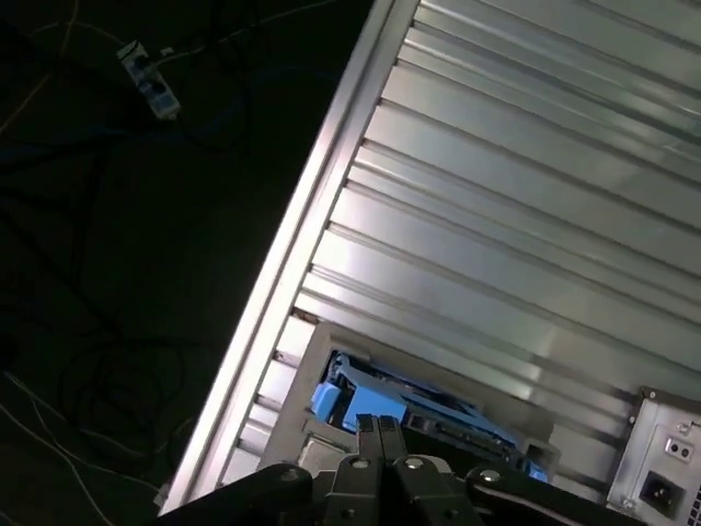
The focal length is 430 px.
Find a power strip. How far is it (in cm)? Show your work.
Position in the image: (147, 82)
Edge pixels: (126, 45), (174, 120)
Span in pixels = √((174 − 126)² + (120 − 45)²) = 89 px
Real span ≈ 23.3 cm
Distance = focal length × real span / span in pixels = 430 × 23.3 / 89 = 112.6 cm
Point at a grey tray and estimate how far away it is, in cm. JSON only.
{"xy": [309, 378], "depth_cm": 35.5}
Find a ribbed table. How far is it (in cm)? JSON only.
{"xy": [527, 187], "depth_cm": 37.7}
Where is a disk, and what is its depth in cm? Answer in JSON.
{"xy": [438, 413], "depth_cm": 23.5}
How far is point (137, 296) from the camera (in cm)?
116.4
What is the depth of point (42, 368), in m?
1.157
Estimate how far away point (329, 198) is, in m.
0.372
